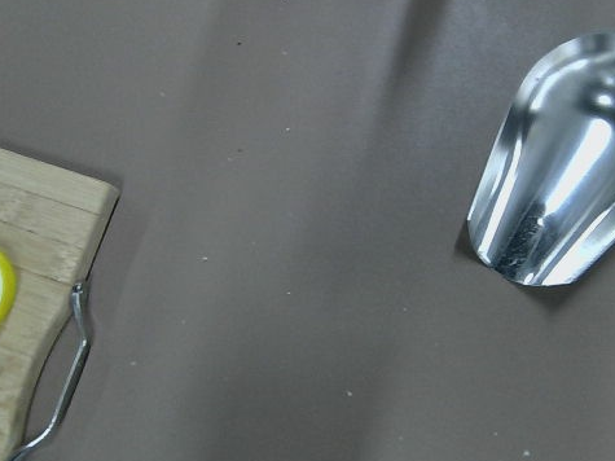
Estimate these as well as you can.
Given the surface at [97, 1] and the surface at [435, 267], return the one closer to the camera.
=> surface at [435, 267]
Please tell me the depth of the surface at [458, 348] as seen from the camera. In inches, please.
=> 13.6
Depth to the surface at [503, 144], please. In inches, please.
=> 13.2
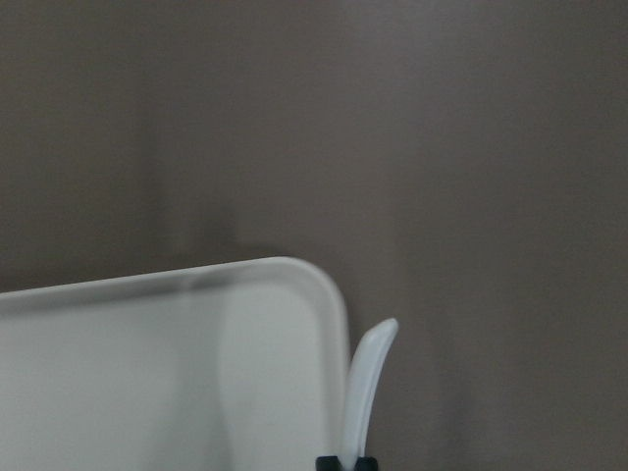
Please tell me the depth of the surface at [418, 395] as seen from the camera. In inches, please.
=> 9.2
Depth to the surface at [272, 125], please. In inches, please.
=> 9.1
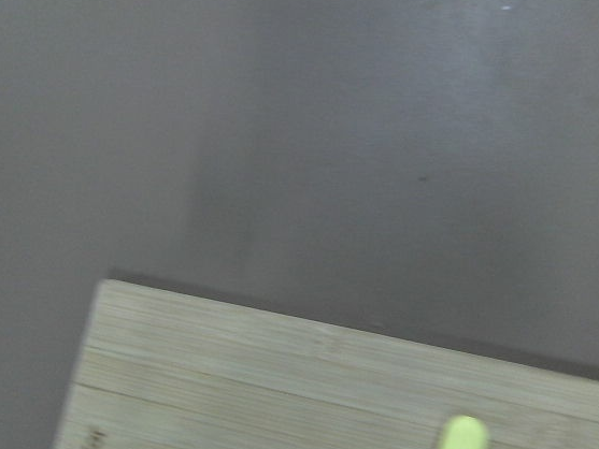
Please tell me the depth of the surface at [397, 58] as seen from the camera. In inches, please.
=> 12.7
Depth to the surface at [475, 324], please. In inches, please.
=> 11.7
